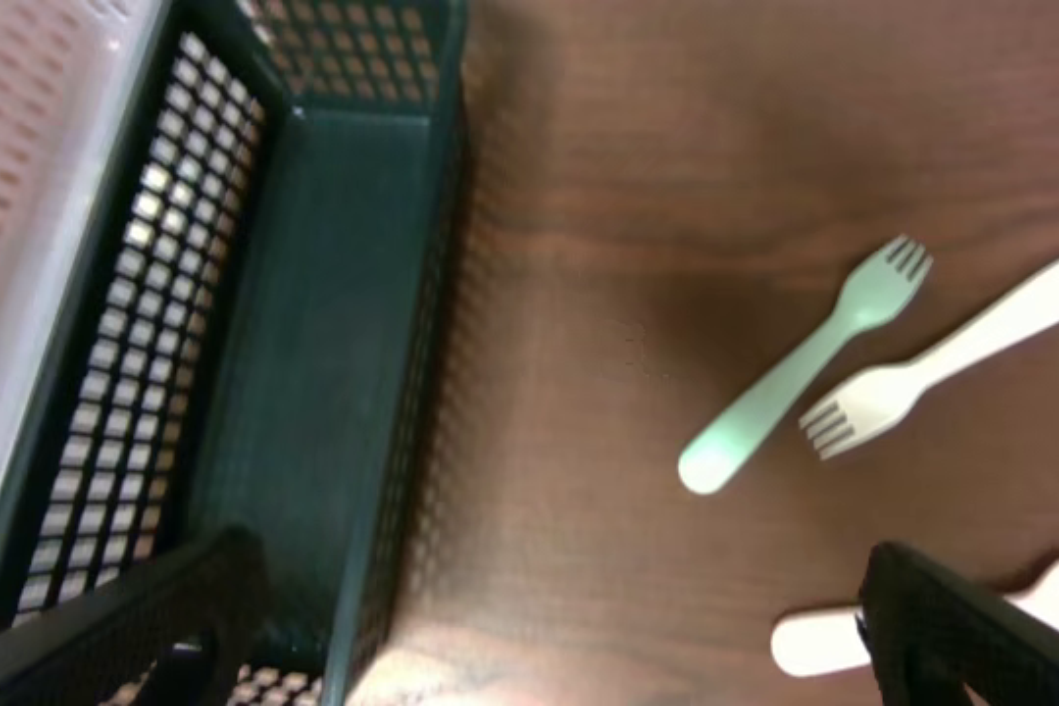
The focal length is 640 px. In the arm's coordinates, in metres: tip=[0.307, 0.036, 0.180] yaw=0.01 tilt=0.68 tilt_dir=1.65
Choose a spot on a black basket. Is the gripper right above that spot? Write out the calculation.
Black basket: at (226, 403)
Where the gripper would land: (587, 534)
Error right in the image ≈ -0.170 m
Error up in the image ≈ 0.060 m
Image right, in the arm's axes = (cos(yaw), sin(yaw)) = (cos(0.01), sin(0.01)) = (1.000, 0.010)
Image up, in the arm's axes = (-sin(yaw), cos(yaw)) = (-0.010, 1.000)
Move = error right × image right + error up × image up = -0.170 × (1.000, 0.010) + 0.060 × (-0.010, 1.000) = (-0.171, 0.058) m
New position = tip + move = (0.307, 0.036) + (-0.171, 0.058) = (0.136, 0.094) m
Distance to move = √((-0.171)² + 0.058²) = 0.181 m
Lined up (within 0.02 m)? 0.181 ≥ 0.02, so no
